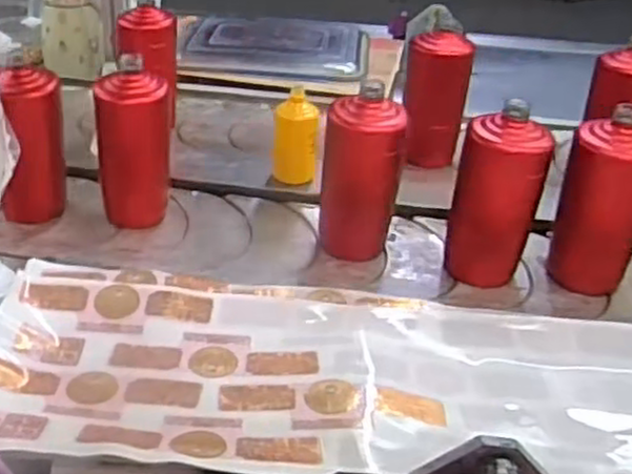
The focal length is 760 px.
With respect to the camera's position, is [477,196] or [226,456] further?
[477,196]

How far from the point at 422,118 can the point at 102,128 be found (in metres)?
0.43

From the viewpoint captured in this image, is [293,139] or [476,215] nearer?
[476,215]

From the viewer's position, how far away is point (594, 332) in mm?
713

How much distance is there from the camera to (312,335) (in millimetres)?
679

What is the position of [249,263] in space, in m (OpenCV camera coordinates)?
(-0.073, 0.028, 0.824)

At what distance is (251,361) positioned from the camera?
651mm

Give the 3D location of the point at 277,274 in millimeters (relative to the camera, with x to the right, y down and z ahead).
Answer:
(-42, 39, 804)

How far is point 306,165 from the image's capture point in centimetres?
92.9

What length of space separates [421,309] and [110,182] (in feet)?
1.20

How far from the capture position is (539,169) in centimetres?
74.6

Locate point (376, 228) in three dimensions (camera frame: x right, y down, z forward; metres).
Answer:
(0.064, -0.011, 0.831)

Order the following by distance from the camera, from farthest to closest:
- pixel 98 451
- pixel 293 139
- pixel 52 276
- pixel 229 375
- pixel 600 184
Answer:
pixel 293 139 → pixel 600 184 → pixel 52 276 → pixel 229 375 → pixel 98 451

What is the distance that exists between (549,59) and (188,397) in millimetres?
1011

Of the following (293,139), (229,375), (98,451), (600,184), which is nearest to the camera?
(98,451)

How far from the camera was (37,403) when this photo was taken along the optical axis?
588 millimetres

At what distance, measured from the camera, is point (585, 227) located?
31.91 inches

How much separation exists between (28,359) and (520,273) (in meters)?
0.52

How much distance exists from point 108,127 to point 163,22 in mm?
262

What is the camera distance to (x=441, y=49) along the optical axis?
962mm

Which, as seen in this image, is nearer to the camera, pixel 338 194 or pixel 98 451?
pixel 98 451

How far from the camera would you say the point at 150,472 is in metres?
0.54

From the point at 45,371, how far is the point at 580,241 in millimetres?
549
